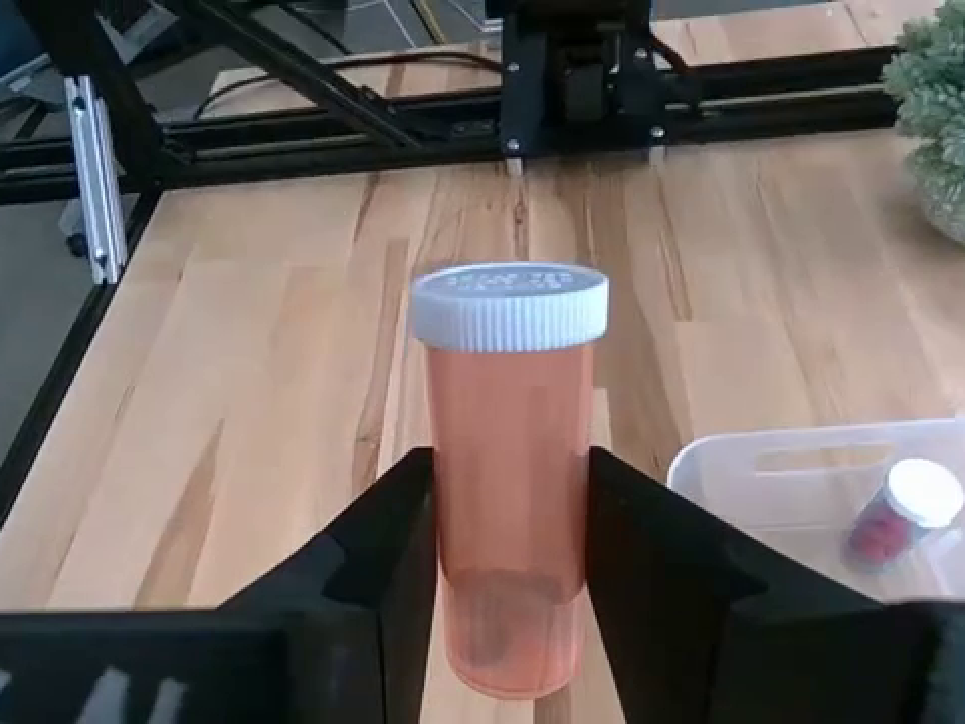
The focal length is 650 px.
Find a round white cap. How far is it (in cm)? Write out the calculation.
Position in the image: (925, 489)
Opposite edges: (909, 517), (939, 465)
Size in pixels = sqrt((939 - 909)**2 + (517 - 465)**2) = 60 px
Real size ~ 2.5 cm
Distance from the camera = focal length * real size / size in pixels = 650 * 2.5 / 60 = 27.1 cm
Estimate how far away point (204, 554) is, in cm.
35.1
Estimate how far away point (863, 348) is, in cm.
36.9
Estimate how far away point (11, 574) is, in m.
0.360
